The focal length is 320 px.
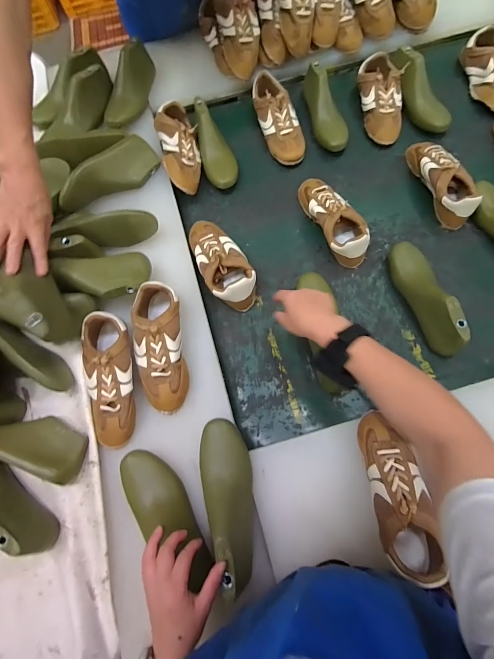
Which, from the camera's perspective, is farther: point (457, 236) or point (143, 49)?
point (143, 49)

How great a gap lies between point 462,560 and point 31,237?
67.2 cm

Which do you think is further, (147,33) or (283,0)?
(147,33)

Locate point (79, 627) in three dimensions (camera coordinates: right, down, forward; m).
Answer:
(-0.241, 0.428, 0.463)

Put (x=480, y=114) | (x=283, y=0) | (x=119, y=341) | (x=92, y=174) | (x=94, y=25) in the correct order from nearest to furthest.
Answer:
(x=119, y=341) → (x=92, y=174) → (x=283, y=0) → (x=480, y=114) → (x=94, y=25)

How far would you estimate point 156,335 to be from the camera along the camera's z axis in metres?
0.553

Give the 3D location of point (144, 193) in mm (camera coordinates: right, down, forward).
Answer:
(-230, -304, 720)

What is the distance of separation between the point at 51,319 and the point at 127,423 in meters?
0.229

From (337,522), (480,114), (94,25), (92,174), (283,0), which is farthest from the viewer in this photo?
(94,25)

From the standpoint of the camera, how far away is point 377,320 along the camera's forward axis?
0.638 meters

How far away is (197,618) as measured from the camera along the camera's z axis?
1.269ft

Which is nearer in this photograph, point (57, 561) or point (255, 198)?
point (57, 561)

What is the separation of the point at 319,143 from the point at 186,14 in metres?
0.481

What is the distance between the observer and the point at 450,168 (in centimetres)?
65.8

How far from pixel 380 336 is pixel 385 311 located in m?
0.056

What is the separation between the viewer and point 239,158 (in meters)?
0.817

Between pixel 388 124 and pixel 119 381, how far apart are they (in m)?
0.814

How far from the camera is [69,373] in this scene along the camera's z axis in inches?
22.92

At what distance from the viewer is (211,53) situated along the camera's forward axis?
0.832 metres

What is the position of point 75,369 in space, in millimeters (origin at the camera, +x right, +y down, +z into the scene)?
(-311, 73, 582)

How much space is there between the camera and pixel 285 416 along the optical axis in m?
0.595

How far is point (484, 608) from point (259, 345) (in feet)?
1.579

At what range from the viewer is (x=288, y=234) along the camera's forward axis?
28.23 inches
